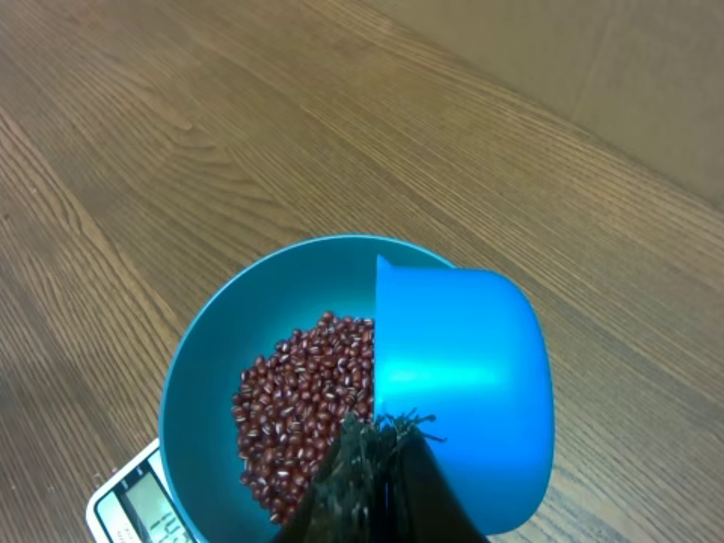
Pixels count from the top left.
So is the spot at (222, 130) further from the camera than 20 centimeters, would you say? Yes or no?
yes
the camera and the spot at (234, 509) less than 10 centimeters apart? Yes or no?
no
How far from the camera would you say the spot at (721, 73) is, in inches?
12.7
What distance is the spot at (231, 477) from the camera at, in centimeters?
25.4
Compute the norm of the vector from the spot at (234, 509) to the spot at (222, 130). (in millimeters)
352
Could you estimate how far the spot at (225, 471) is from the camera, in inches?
10.0
